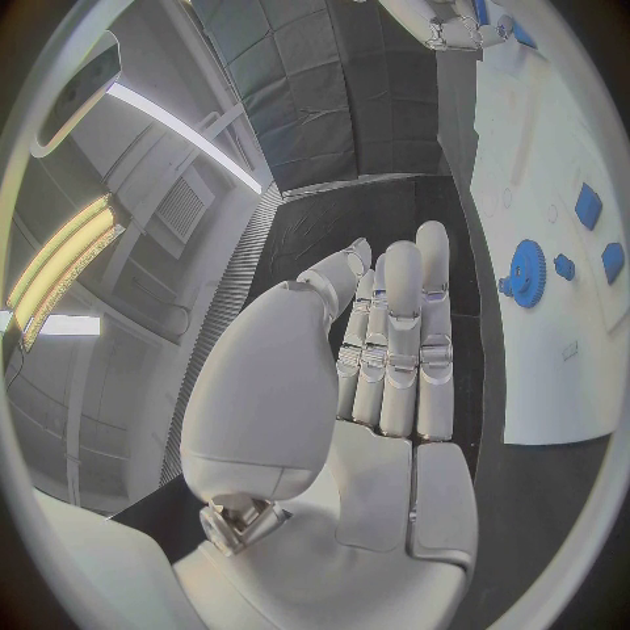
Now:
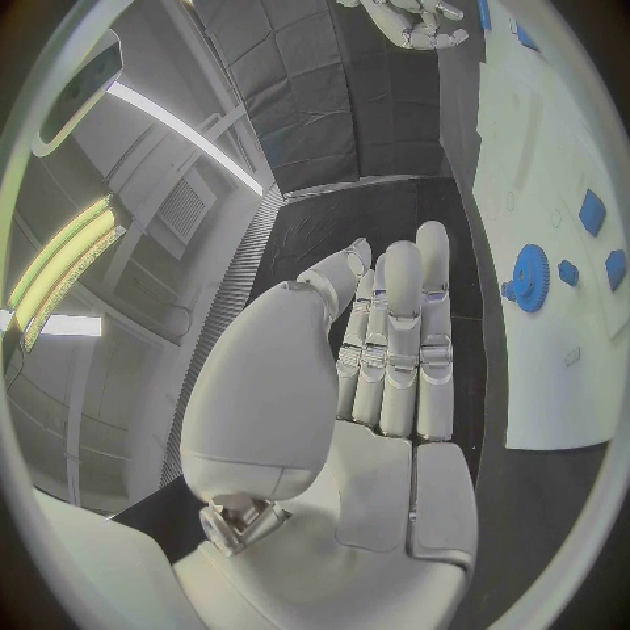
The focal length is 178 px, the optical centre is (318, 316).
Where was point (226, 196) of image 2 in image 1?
[224, 194]
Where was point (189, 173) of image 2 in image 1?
[188, 172]
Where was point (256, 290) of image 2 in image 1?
[255, 289]
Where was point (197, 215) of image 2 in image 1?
[196, 214]
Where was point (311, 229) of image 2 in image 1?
[310, 227]
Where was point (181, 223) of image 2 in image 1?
[180, 222]
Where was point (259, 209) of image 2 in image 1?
[257, 208]
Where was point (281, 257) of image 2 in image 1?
[280, 256]
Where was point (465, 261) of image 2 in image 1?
[463, 259]
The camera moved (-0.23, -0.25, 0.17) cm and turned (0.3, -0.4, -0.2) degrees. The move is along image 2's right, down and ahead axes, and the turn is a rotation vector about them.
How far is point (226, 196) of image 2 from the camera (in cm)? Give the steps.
Match in image 1: (224, 194)
Lens distortion: too large to triangulate
Depth by eye ≈ 180.1 cm
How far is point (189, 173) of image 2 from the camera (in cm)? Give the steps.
Match in image 1: (188, 172)
Lens distortion: too large to triangulate
Depth by eye ≈ 132.6 cm
